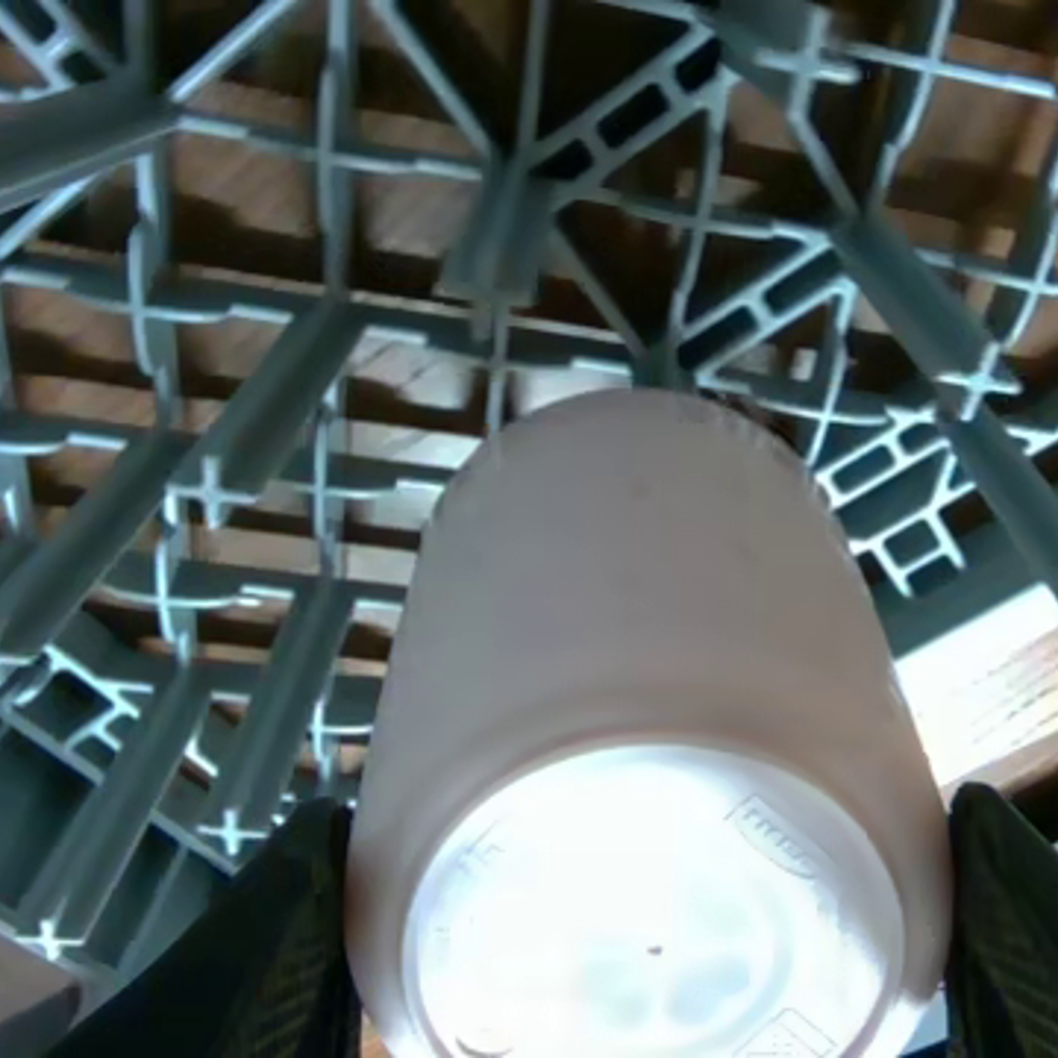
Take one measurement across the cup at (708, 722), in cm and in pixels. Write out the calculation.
Actual size ≈ 4.8 cm
Opposite edges: (380, 722), (912, 722)
Size in the image = 912 - 380 = 532 px
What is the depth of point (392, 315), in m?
0.214
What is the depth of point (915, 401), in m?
0.230
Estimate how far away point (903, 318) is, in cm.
16.3
